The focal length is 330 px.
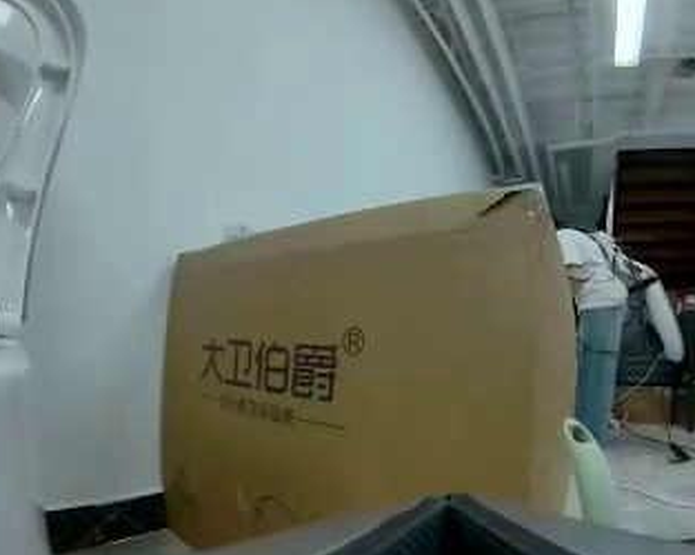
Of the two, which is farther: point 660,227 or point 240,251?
point 660,227

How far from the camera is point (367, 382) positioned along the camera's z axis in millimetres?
392

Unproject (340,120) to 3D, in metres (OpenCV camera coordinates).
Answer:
(-0.046, -0.624, 1.342)

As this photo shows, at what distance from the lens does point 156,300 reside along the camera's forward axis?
2.518 feet

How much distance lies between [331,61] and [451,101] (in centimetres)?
141.6

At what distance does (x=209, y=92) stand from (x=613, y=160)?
3482 millimetres

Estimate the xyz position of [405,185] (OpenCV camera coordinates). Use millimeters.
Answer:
(284, -485, 1735)

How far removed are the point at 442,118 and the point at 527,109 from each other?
1.200 meters

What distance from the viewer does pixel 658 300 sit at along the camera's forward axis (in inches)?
43.58

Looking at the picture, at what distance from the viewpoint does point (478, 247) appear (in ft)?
1.154

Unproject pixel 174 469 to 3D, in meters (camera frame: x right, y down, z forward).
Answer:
(-0.402, 0.395, 0.663)

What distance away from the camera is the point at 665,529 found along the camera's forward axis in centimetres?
44.7

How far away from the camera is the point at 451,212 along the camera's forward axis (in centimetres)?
38.6

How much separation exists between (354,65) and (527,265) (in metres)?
1.442

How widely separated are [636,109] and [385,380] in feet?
11.330

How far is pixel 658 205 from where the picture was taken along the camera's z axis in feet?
8.666

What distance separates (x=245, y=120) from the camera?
98.9 cm

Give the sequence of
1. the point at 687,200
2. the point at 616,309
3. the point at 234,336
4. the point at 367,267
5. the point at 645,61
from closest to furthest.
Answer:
the point at 367,267 < the point at 234,336 < the point at 616,309 < the point at 645,61 < the point at 687,200

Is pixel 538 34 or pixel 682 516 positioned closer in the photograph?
pixel 682 516

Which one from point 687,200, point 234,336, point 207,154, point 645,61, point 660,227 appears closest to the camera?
point 234,336

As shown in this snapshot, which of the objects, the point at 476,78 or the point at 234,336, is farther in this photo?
the point at 476,78

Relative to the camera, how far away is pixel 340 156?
1335mm

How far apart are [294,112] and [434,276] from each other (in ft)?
3.253
